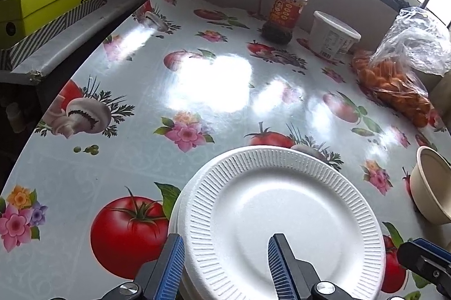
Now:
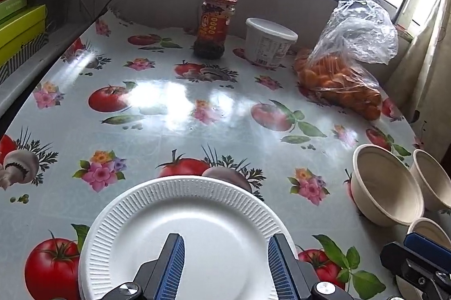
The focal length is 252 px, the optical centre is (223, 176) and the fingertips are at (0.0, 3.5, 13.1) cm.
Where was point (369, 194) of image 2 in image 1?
[431, 191]
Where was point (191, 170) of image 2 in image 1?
[280, 143]
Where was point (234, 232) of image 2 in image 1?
[328, 208]
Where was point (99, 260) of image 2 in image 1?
[200, 223]
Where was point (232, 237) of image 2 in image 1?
[326, 213]
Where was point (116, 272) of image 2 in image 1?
[218, 238]
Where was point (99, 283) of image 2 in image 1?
[202, 248]
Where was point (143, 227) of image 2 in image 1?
[241, 194]
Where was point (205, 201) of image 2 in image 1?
[300, 175]
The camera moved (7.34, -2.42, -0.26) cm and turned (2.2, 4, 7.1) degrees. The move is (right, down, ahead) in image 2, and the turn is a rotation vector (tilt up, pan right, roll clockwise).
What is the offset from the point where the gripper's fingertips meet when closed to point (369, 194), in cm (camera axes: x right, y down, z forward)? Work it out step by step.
Same point in image 1: (431, 191)
Lens distortion: too large to triangulate
Depth ≈ 24.9 cm
Right of the camera ≈ 16.4 cm
Down from the camera ≈ 2.0 cm
From the fingertips = (right, down, depth) − fingertips = (16.4, 2.0, 24.9) − (0.0, 3.5, 13.1) = (16.4, -1.5, 11.8) cm
Between the fingers? no
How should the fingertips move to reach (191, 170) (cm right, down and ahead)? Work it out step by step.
Same point in image 1: (280, 143)
Lens distortion: small
With the camera's turn undone = (280, 143) rotated by (-2.2, -4, -7.1) degrees = (258, 148)
Shift in x = 258 − 191 = 67 px
Pixels from centre = 258 − 223 = 35 px
Depth = (focal length × move right − pixels from centre × move ahead) / shift = (252 × 7.34 − 35 × (-0.26)) / 67 = (1849.68 − (-9.1)) / 67 = 1858.78 / 67 = 27.7 cm
Right of the camera ≈ -3.6 cm
Down from the camera ≈ -0.8 cm
From the fingertips = (right, down, depth) − fingertips = (-3.6, -0.8, 27.7) − (0.0, 3.5, 13.1) = (-3.6, -4.3, 14.6) cm
Between the fingers? no
